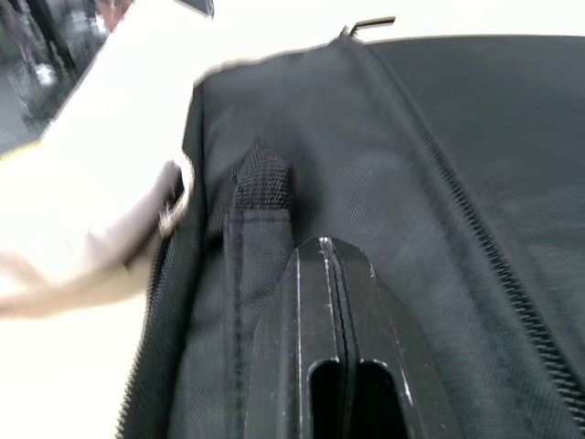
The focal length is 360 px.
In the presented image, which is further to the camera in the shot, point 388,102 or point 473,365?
point 388,102

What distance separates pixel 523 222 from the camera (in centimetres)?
10.0

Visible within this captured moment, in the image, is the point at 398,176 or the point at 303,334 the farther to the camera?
the point at 398,176

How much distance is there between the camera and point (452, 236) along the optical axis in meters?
0.100

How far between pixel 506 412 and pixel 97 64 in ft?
1.113

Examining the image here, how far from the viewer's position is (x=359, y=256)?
78mm

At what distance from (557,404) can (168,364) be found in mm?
83

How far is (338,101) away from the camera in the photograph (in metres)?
0.166

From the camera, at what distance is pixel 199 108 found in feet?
0.601

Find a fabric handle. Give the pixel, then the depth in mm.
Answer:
(260,183), 114 mm

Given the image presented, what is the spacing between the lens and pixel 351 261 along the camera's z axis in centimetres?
7.6

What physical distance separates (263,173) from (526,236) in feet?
0.257

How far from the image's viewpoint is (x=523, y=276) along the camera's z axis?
0.284 feet

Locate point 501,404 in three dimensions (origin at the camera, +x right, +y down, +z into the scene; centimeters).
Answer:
(4.3, 3.9, 7.3)

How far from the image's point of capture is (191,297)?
0.325ft

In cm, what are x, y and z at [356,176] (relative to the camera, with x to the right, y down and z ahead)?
(2.2, -1.3, 12.4)

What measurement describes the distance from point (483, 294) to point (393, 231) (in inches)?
1.17
